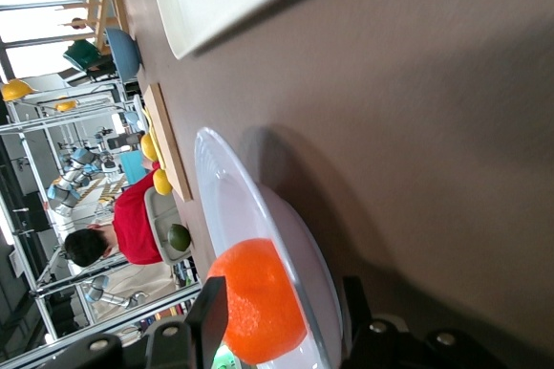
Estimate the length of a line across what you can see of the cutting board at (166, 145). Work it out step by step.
True span ~ 23.4 cm
Opposite edges: (149, 85), (183, 200)
Span in pixels = sqrt((183 - 149)**2 + (200 - 85)**2) = 120 px
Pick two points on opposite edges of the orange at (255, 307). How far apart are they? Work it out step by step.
True span ~ 6.9 cm
Opposite edges: (235, 245), (273, 359)
Span in pixels = sqrt((273 - 235)**2 + (359 - 245)**2) = 120 px
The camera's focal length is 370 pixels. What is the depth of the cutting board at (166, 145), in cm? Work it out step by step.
Depth = focal length * true span / span in pixels = 370 * 23.4 / 120 = 72.2 cm
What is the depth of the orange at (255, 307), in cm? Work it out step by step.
Depth = focal length * true span / span in pixels = 370 * 6.9 / 120 = 21.3 cm
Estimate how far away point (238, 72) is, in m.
0.24
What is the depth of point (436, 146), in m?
0.10
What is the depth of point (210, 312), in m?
0.13
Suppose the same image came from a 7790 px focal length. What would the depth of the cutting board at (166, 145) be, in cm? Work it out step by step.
Depth = focal length * true span / span in pixels = 7790 * 23.4 / 120 = 1519.0 cm
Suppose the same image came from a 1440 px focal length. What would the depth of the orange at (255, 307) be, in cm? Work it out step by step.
Depth = focal length * true span / span in pixels = 1440 * 6.9 / 120 = 82.8 cm
